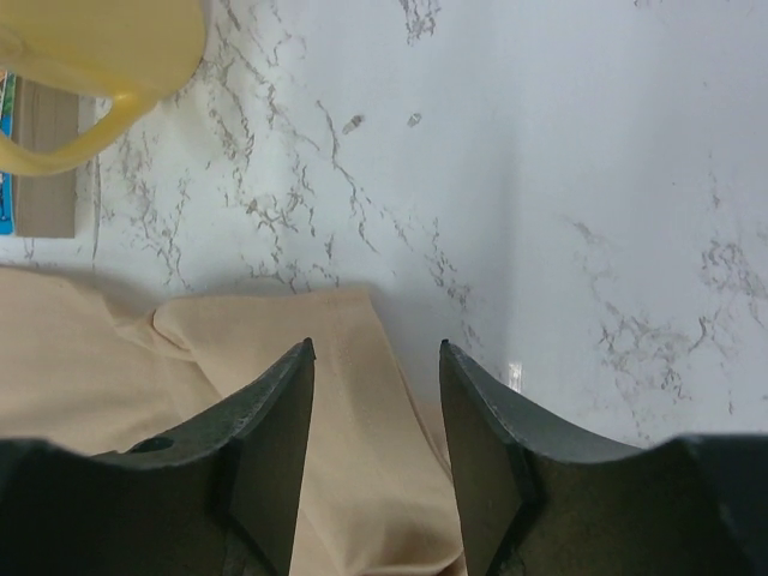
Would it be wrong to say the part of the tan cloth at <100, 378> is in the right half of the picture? yes
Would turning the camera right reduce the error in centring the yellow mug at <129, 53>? no
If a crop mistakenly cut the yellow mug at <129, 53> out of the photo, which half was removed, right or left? left
